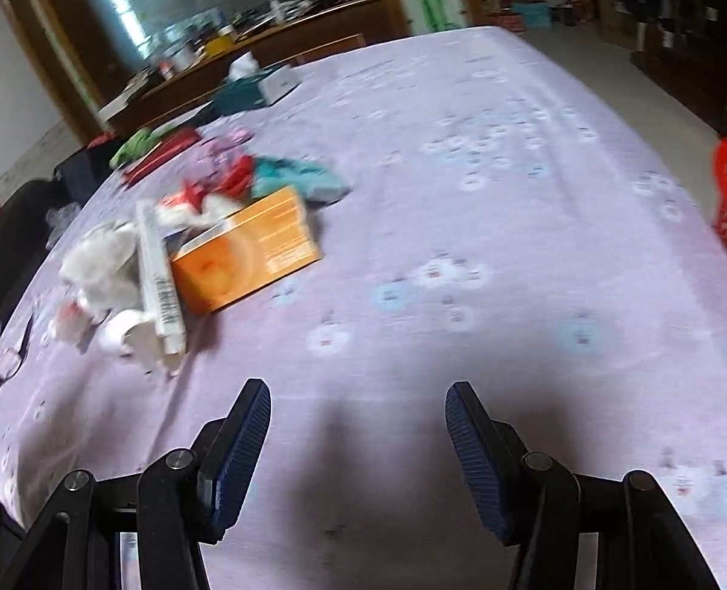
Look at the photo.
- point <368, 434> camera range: 15.8 cm.
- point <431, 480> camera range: 13.5 cm.
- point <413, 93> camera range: 40.3 cm.
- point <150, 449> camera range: 18.5 cm.
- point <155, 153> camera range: 56.3 cm.
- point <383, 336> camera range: 19.1 cm.
